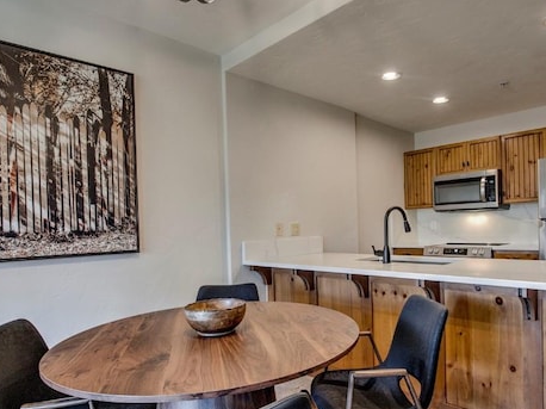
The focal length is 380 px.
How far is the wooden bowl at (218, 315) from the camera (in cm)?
150.8
